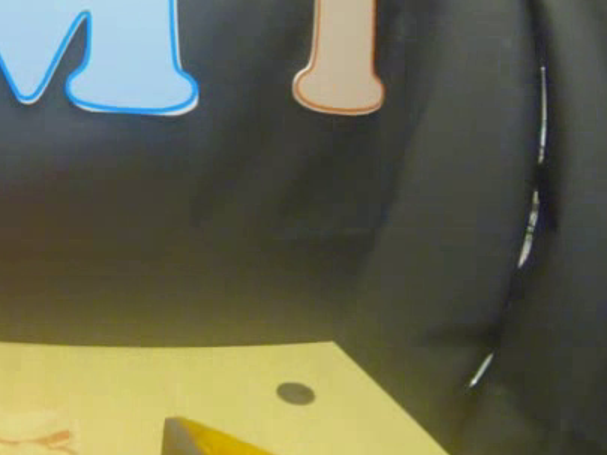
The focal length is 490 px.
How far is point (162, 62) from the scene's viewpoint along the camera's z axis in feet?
1.652

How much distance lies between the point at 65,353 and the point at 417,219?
56.5 cm

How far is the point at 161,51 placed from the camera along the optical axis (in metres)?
0.499

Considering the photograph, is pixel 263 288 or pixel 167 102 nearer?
pixel 167 102

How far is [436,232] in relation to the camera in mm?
741

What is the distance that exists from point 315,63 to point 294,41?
0.042 metres

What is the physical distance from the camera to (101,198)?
52.8cm

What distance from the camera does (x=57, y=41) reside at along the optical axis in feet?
1.455

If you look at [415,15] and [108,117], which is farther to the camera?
[415,15]

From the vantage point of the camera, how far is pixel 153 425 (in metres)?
0.474

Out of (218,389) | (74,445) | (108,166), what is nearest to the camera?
(74,445)

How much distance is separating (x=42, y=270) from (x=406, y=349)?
0.589 m

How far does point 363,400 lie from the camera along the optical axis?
0.627 meters

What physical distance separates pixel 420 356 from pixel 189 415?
42.2 cm

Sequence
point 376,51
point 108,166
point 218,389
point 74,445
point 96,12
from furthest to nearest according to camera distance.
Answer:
point 376,51 → point 218,389 → point 108,166 → point 96,12 → point 74,445

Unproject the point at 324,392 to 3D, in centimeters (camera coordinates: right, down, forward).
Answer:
(4.8, 24.7, 63.1)

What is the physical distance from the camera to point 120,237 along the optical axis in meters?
0.559

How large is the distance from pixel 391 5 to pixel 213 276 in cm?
51.1

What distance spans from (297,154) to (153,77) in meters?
0.219

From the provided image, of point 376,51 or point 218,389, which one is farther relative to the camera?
point 376,51

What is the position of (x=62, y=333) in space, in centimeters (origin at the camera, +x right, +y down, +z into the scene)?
(-31.9, 16.9, 57.7)

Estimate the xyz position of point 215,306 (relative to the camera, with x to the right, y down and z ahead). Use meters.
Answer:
(-0.123, 0.125, 0.667)

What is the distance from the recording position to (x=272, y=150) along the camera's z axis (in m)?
0.611
